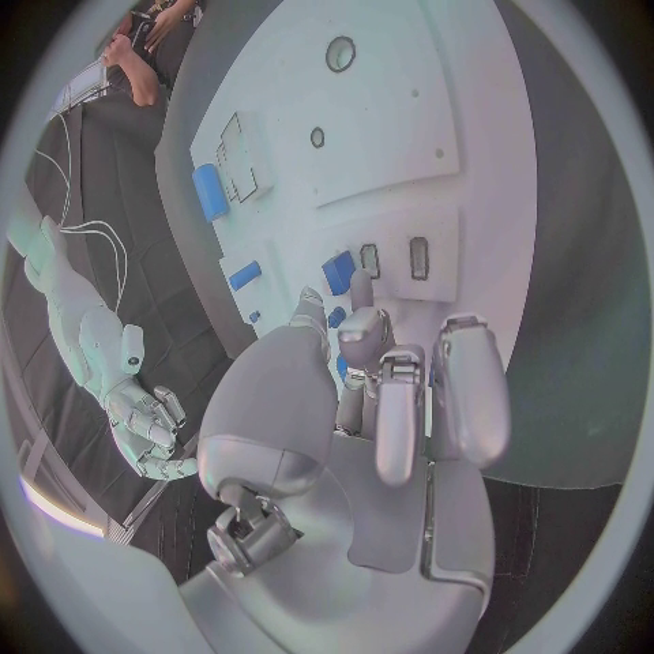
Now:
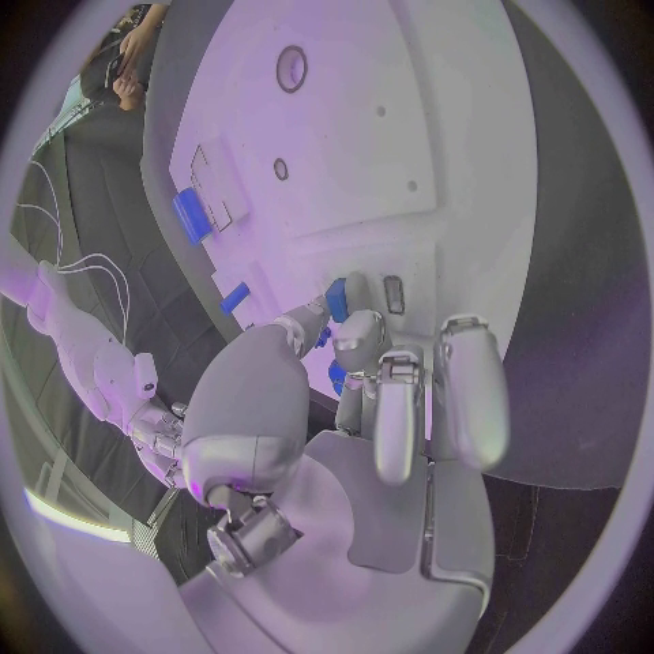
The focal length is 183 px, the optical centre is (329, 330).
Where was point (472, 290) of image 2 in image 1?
[490, 255]
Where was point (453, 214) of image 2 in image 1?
[472, 182]
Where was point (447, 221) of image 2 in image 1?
[467, 188]
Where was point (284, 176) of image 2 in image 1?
[319, 144]
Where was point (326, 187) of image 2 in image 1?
[360, 153]
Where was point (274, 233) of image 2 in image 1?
[298, 205]
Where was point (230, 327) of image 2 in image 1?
[229, 325]
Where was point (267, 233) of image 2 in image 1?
[290, 206]
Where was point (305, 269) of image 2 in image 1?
[327, 240]
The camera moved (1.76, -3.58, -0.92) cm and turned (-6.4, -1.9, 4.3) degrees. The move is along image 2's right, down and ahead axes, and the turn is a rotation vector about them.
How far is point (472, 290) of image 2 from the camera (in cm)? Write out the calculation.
In image 1: (490, 255)
Lens distortion: too large to triangulate
Depth by eye ≈ 8.5 cm
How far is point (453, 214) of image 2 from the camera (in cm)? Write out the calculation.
In image 1: (472, 182)
Lens distortion: too large to triangulate
Depth by eye ≈ 7.1 cm
